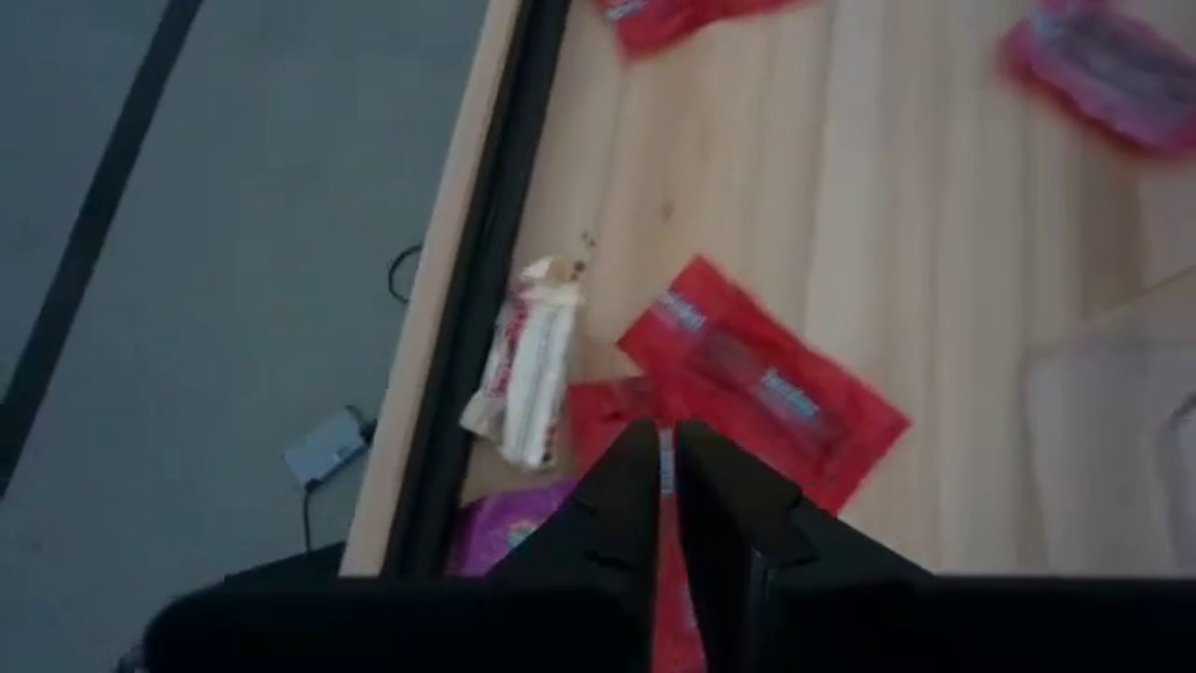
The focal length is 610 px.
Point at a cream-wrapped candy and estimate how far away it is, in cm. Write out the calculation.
Position in the image: (512, 410)
Opposite edges: (504, 457), (538, 259)
Apparent span = √((538 - 504)² + (457 - 259)²) = 201 px
Physical span ≈ 8.1 cm
Distance from the camera = focal length · physical span / apparent span = 610 · 8.1 / 201 = 24.6 cm
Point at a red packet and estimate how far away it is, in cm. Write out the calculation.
Position in the image: (737, 374)
Opposite edges: (649, 308), (863, 475)
Apparent span = √((863 - 649)² + (475 - 308)²) = 271 px
Physical span ≈ 11.0 cm
Distance from the camera = focal length · physical span / apparent span = 610 · 11.0 / 271 = 24.8 cm
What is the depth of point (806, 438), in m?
0.242
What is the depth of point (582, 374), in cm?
25.6
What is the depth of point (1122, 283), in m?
0.260
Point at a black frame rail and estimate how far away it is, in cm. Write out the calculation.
Position in the image: (421, 522)
Opposite edges: (450, 283), (503, 295)
Apparent span = √((503 - 450)² + (295 - 283)²) = 54 px
Physical span ≈ 2.2 cm
Distance from the camera = focal length · physical span / apparent span = 610 · 2.2 / 54 = 24.9 cm
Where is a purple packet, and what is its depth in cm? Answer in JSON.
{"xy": [505, 516], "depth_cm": 23.4}
